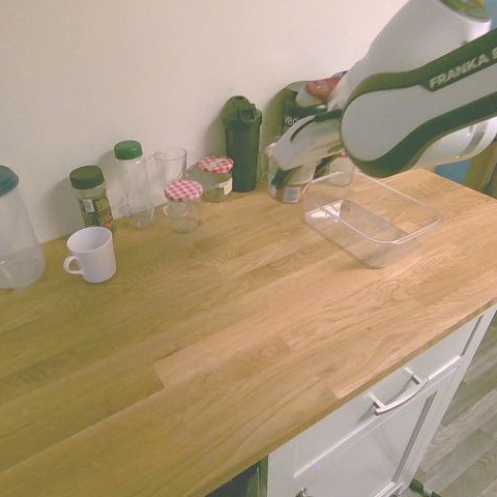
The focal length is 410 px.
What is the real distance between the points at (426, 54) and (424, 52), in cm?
0.3
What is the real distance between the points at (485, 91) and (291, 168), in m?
0.329
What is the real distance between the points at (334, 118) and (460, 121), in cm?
21.4
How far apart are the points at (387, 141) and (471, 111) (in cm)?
7.1
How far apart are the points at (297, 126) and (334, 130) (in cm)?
5.1
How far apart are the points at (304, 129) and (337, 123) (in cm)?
5.3
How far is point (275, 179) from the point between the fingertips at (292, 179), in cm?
3.9
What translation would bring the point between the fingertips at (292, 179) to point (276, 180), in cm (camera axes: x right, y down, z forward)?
-3.0, 0.6, -2.4
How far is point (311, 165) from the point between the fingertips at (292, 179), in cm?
4.0
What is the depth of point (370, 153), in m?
0.399
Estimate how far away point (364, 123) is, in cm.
39.2
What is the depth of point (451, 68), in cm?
33.0
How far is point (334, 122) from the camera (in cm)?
54.1
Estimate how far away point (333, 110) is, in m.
0.523
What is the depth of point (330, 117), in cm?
52.0
